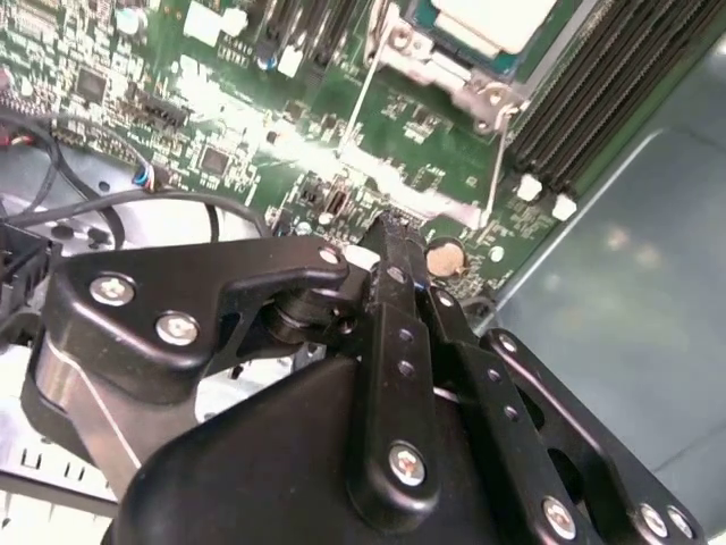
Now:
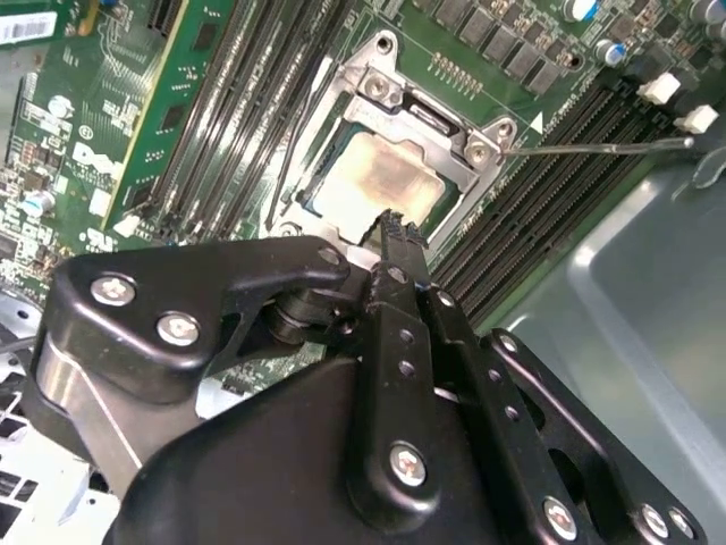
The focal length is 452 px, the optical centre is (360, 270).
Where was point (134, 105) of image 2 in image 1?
out of view
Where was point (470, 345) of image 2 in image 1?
on the gripper
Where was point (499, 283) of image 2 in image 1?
[622, 98]
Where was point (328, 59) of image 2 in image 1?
out of view
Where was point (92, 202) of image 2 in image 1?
[187, 21]
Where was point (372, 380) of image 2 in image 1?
on the gripper
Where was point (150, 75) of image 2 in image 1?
out of view
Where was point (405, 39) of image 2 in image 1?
out of view
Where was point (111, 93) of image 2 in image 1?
out of view
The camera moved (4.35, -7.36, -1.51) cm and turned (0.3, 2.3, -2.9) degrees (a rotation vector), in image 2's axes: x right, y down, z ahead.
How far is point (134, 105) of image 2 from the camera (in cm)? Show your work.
Same point in image 1: out of view, so can't triangulate
Depth by eye ≈ 16.9 cm
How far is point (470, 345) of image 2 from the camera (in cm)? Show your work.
Same point in image 1: it moves with the camera, so can't triangulate
Depth by eye ≈ 10.2 cm
